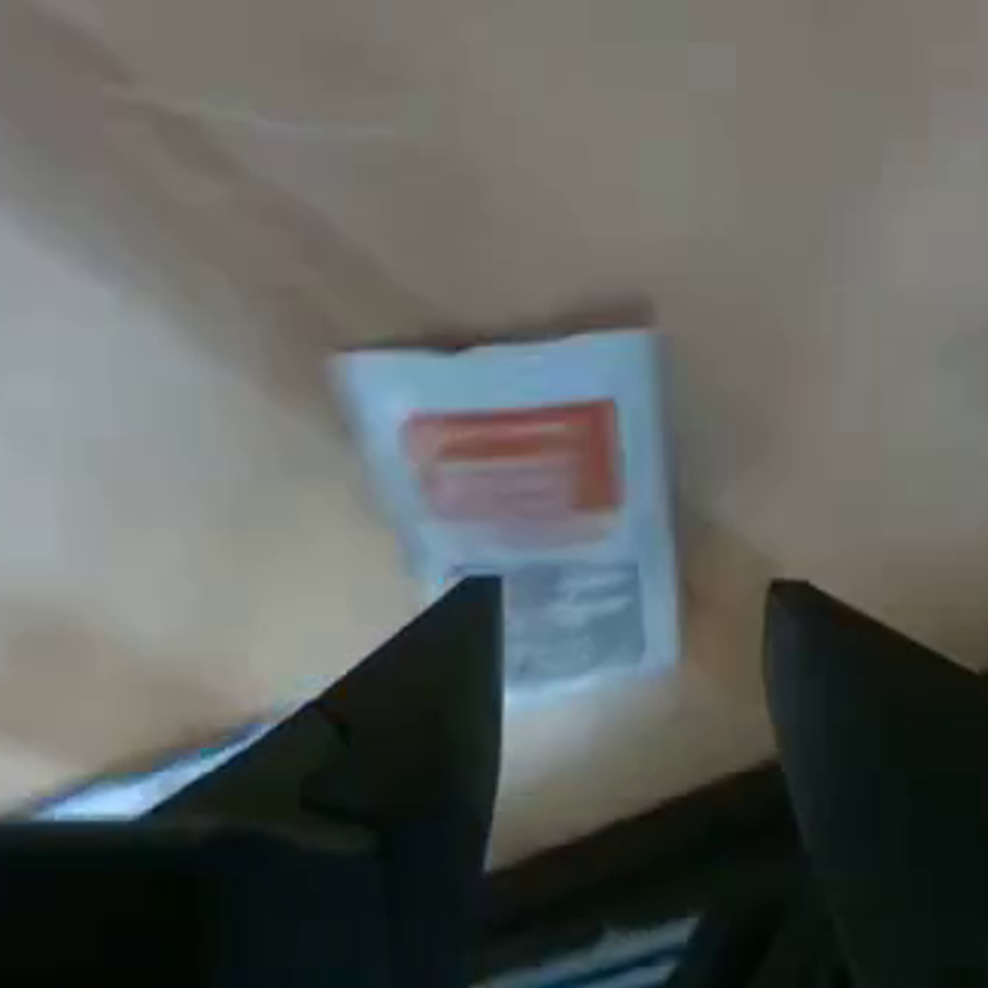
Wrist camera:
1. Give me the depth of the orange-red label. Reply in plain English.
I'd say 0.091 metres.
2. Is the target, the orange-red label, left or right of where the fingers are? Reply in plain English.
Left.
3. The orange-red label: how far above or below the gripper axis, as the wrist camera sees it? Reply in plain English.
I'd say 0.022 metres up.
